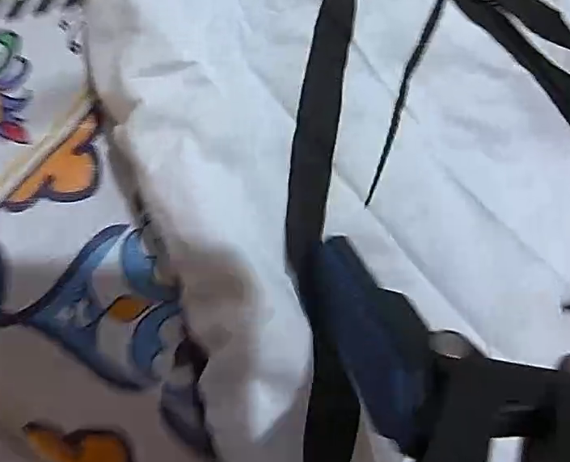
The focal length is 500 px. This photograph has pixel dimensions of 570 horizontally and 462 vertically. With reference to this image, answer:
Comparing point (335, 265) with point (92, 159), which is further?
point (92, 159)

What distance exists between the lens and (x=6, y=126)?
0.422 feet

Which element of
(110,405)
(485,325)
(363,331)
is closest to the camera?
(363,331)

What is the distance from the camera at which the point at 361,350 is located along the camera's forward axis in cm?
9.4

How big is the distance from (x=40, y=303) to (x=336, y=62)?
0.372 feet

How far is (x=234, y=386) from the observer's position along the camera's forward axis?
11.4cm

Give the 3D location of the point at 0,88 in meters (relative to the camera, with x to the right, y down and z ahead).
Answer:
(-0.087, -0.042, 0.131)

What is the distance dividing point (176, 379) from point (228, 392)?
1.9 cm

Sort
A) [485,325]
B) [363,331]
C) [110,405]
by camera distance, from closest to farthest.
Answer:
[363,331] → [110,405] → [485,325]

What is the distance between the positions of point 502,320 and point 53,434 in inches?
5.30

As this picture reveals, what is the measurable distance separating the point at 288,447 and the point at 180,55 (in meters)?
0.106

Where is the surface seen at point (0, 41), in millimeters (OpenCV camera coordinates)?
(-92, -60, 134)

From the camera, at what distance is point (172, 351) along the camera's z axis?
0.128m

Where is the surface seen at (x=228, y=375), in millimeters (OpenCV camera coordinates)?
(-12, 35, 116)

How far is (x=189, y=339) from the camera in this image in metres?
0.130

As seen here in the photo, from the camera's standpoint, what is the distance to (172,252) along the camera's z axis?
122 mm

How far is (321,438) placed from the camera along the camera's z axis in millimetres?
112

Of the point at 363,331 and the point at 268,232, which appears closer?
the point at 363,331

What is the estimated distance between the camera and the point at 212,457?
0.398 ft

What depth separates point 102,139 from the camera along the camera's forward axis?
136 mm

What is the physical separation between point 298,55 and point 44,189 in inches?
3.39

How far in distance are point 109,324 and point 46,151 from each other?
0.175 ft
